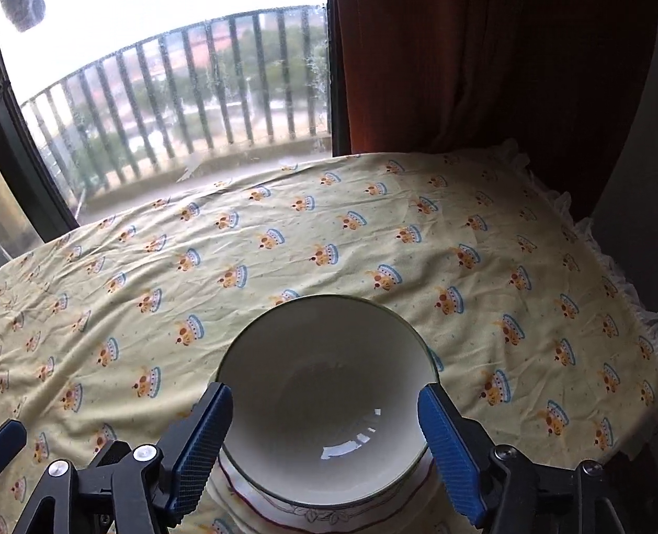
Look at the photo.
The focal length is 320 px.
[request] please estimate depth for pixel (557, 229)
Give it in centimeters. Roughly is fine.
[reply] About 45 cm from the camera.
[request] Where in the image can you see the green-rimmed bowl?
[reply] (322, 397)
[request] What margin of depth does pixel (549, 148) have over pixel (404, 329) in centimeters? Roughly is fine.
[reply] by 30 cm
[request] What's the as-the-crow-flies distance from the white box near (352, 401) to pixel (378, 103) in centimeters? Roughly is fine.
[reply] I can't find the white box in this picture.
